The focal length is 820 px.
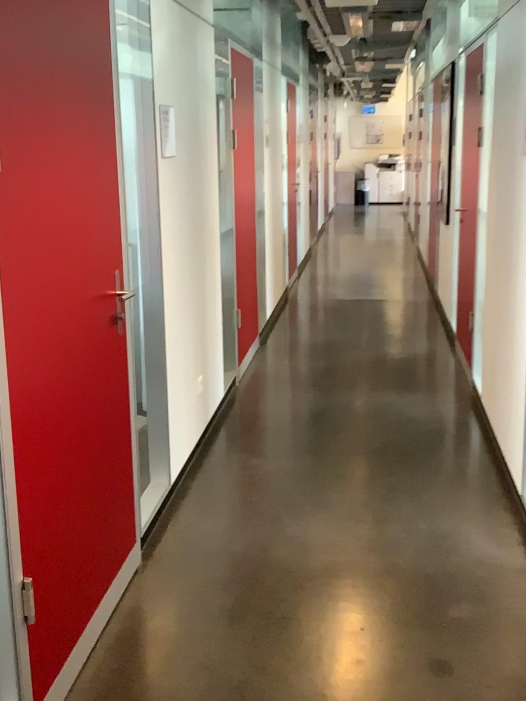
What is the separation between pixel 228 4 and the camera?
4.64 metres

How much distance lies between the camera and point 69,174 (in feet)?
7.76

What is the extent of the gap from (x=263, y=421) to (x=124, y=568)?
172 cm

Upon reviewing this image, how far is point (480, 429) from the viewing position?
14.6ft

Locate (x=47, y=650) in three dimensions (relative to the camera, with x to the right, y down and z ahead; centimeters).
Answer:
(-58, 81, 232)

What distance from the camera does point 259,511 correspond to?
359 centimetres

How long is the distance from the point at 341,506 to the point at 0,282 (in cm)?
209

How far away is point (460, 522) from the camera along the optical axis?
3433 millimetres

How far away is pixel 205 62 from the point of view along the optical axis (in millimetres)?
4125

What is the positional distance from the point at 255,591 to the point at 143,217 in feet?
4.78

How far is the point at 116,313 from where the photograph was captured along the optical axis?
2786 mm

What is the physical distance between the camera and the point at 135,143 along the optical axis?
305 cm

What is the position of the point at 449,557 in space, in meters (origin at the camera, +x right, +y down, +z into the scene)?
(0.71, 0.79, 3.16)

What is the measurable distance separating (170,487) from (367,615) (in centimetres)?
126

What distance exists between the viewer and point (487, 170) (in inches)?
168

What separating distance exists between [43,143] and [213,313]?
2.42 meters

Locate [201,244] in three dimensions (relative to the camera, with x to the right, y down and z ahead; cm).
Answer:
(-32, -55, 423)
